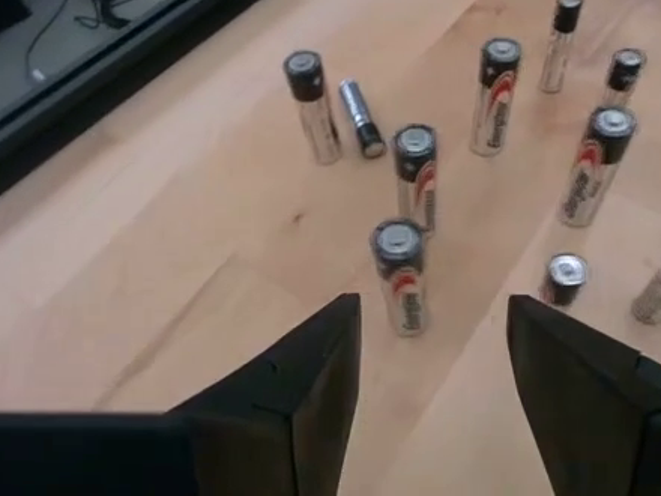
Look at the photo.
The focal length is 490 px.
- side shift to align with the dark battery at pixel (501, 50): Right by 2.5 cm
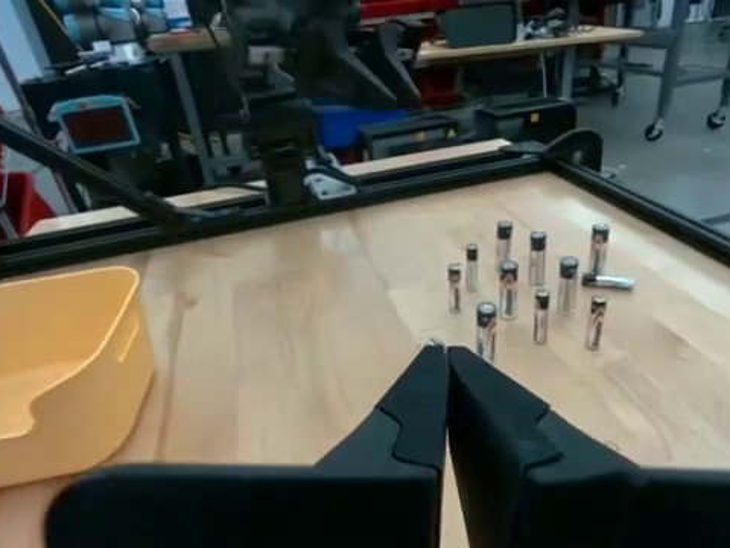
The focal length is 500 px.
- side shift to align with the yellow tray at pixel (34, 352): Left by 30.5 cm
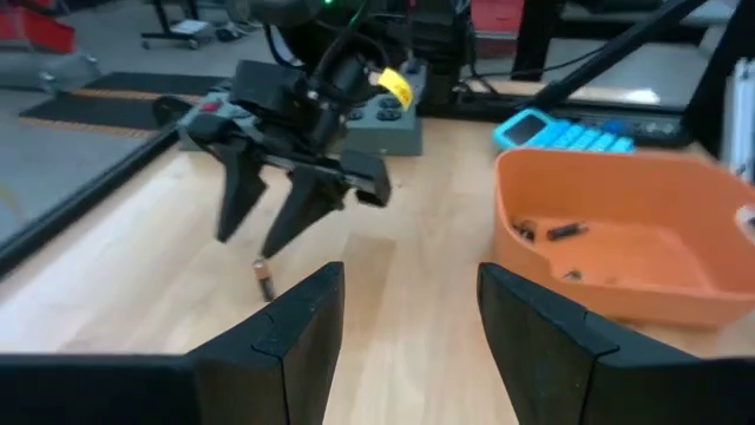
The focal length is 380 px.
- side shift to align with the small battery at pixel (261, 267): Left by 10.5 cm
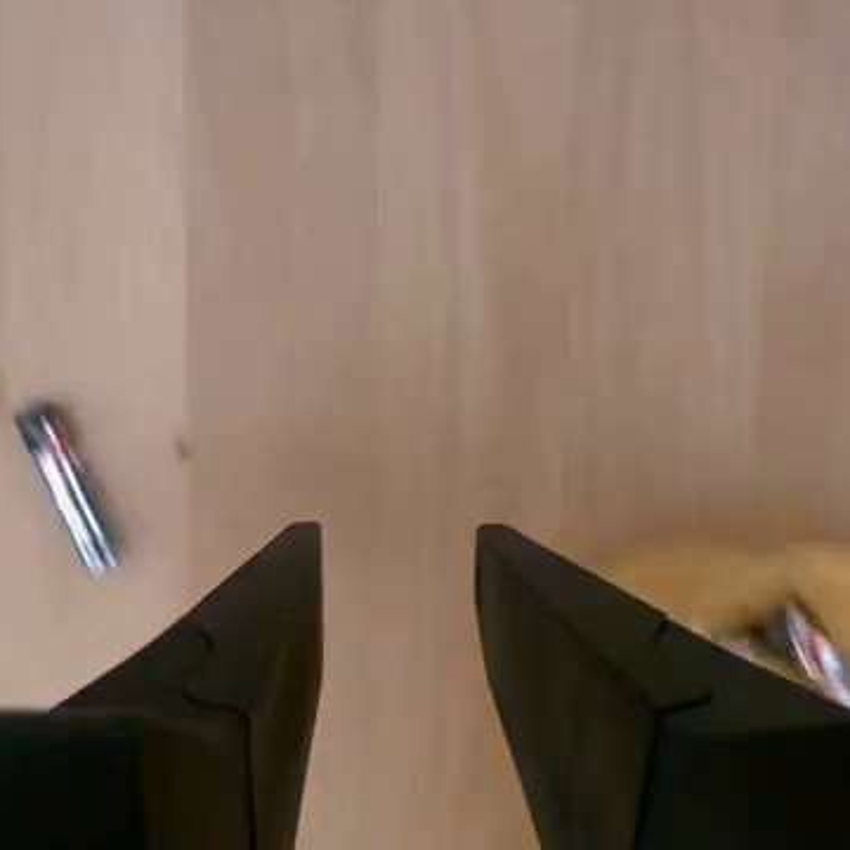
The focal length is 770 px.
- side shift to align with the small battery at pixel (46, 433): Left by 8.4 cm
